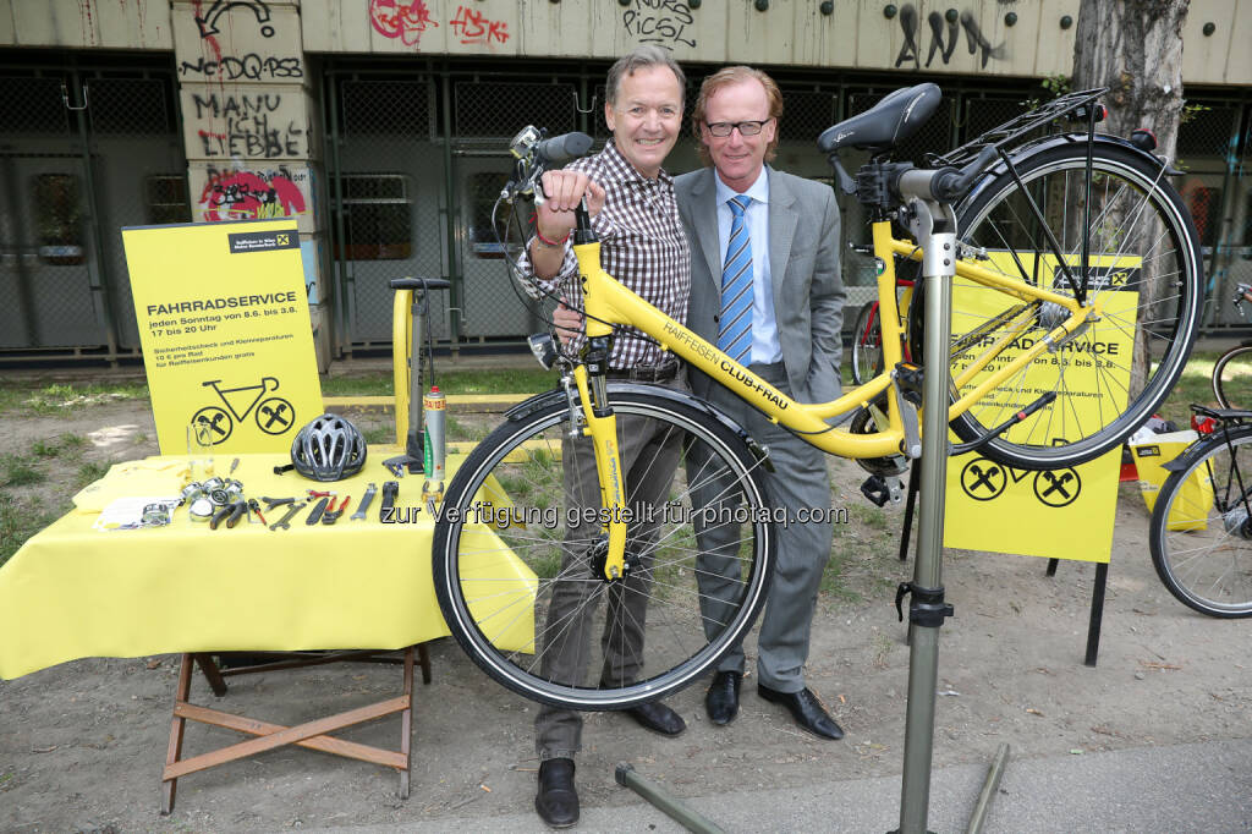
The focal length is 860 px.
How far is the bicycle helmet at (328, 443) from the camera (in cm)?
297.3
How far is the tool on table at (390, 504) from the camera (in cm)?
267.2
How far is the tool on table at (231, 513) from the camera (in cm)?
252.7
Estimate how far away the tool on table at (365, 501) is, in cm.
263.5
